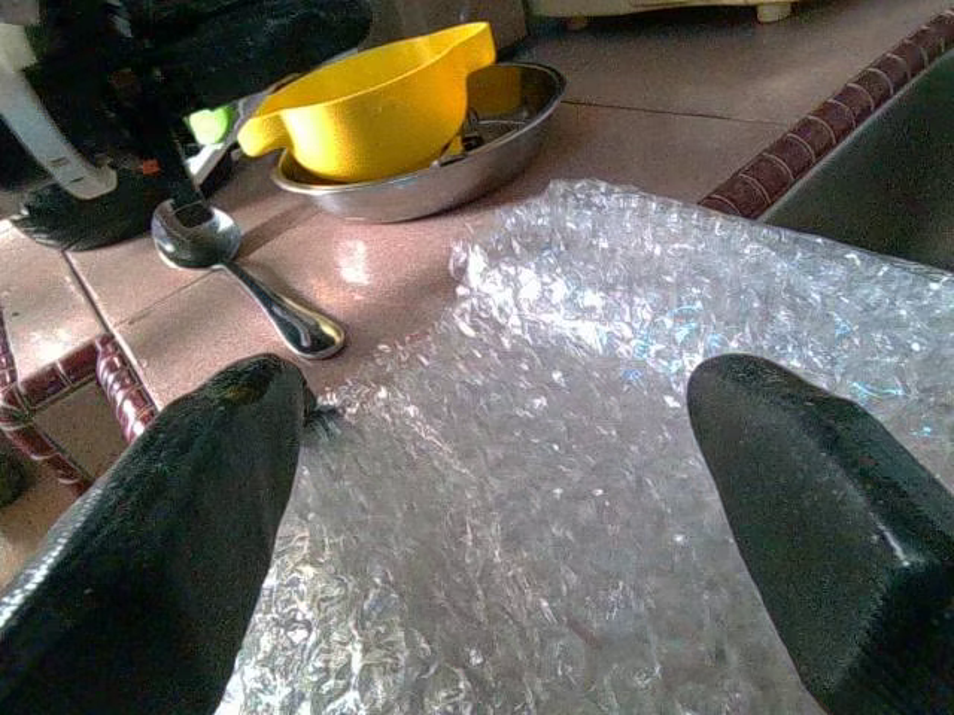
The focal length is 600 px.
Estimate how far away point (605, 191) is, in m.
0.179
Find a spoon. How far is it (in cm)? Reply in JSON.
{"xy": [197, 237], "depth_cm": 31.8}
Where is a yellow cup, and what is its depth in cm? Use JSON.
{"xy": [368, 118], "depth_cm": 29.1}
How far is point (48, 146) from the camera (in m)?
0.183
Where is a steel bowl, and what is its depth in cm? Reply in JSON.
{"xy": [512, 96], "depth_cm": 34.9}
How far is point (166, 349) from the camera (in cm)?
27.2
